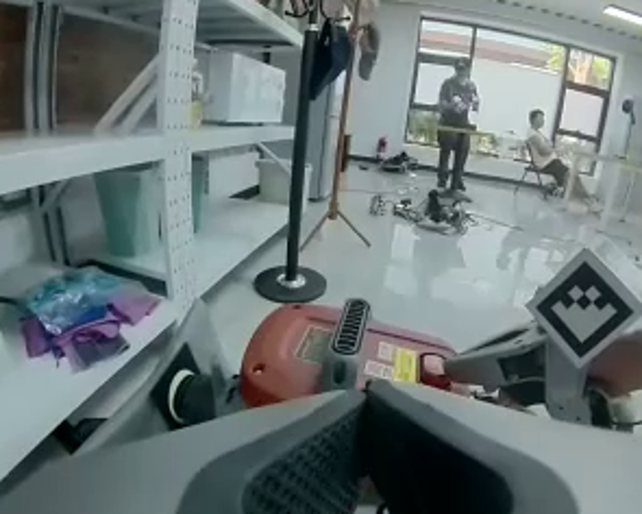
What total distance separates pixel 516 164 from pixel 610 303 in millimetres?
5378

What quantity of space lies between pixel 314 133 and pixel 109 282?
74.66 inches

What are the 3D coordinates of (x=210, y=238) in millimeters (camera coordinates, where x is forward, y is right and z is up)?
(1256, -432, 68)

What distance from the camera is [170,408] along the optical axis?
33.7 cm

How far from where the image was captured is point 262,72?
1.18 meters

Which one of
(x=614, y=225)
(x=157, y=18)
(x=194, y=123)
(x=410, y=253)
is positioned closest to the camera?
(x=194, y=123)

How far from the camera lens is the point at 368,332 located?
40.5cm

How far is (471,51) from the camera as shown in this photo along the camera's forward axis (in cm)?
397.4

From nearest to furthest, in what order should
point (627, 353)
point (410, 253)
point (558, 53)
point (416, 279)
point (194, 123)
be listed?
point (627, 353) → point (194, 123) → point (416, 279) → point (410, 253) → point (558, 53)

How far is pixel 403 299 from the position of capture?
1.31 metres

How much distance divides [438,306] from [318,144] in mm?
1575

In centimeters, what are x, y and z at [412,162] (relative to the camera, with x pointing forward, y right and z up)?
(457.9, 134.0, 140.4)

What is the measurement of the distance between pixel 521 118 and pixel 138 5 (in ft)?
16.64

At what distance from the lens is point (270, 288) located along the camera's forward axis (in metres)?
1.29

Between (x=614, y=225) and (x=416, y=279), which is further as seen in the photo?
(x=614, y=225)

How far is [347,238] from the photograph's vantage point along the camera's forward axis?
1.91 m

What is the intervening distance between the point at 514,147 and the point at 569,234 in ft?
8.66

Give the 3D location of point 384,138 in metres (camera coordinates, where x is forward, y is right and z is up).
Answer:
(4.679, 0.935, 1.798)

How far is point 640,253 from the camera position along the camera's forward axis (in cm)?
202.1

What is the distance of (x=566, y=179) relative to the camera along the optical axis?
357.9cm

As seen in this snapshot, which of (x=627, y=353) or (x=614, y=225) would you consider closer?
(x=627, y=353)

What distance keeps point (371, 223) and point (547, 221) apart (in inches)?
76.65

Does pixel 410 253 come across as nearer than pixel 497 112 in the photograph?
Yes
